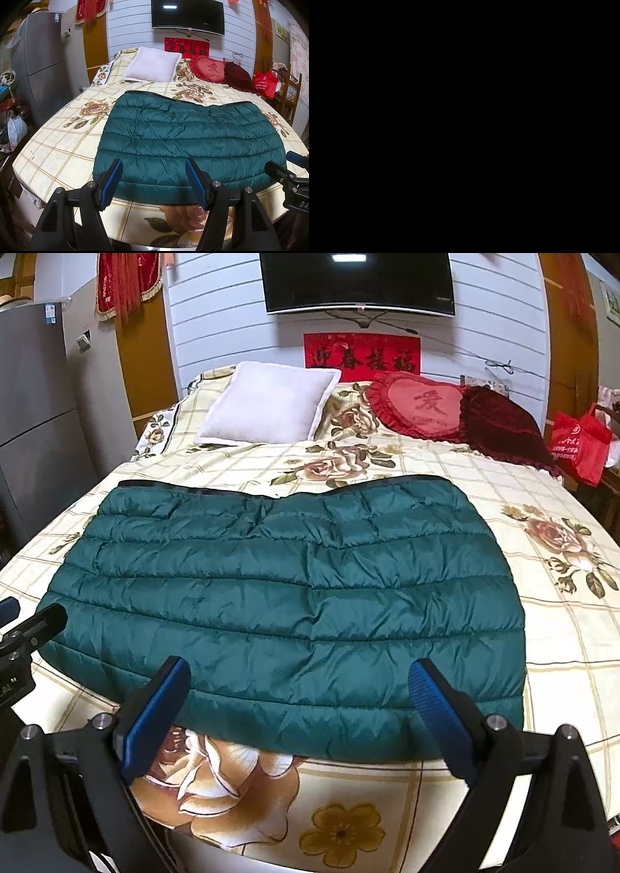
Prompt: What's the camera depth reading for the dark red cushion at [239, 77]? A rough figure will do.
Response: 38 in

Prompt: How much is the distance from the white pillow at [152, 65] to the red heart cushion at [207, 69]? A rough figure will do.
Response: 23 in

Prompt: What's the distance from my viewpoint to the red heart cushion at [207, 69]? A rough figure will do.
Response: 39 in

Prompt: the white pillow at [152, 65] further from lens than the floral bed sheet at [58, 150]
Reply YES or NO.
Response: YES

